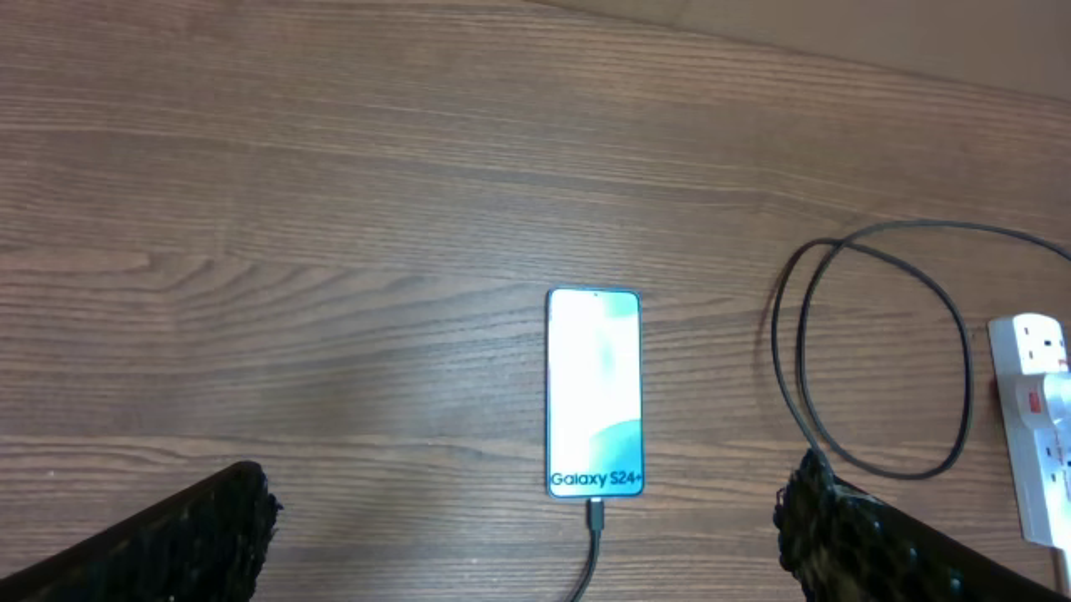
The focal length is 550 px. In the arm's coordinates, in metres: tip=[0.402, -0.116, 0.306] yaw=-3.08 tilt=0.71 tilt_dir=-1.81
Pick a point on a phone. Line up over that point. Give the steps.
Phone: pixel (593, 315)
Going straight down, the gripper lands at: (429, 436)
Error right in the image ≈ 0.120 m
Error up in the image ≈ 0.093 m
Image right, in the arm's axes = (cos(yaw), sin(yaw)) = (cos(-3.08), sin(-3.08)) = (-0.998, -0.062)
Image up, in the arm's axes = (-sin(yaw), cos(yaw)) = (0.062, -0.998)
Move = error right × image right + error up × image up = 0.120 × (-0.998, -0.062) + 0.093 × (0.062, -0.998) = (-0.114, -0.100) m
Target = tip + move = (0.402, -0.116) + (-0.114, -0.100) = (0.288, -0.216) m
Length of the move = √((-0.114)² + (-0.100)²) = 0.152 m
Lined up already (within 0.02 m)? 0.152 ≥ 0.02, so no
